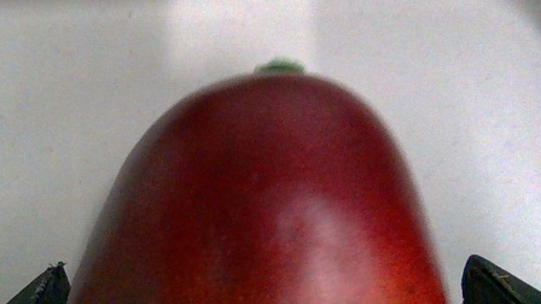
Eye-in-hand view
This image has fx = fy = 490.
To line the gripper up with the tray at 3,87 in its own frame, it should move 6.7 cm to the left and 2.3 cm up.
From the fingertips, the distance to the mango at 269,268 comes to 3.3 cm.
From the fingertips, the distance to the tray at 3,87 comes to 8.7 cm.
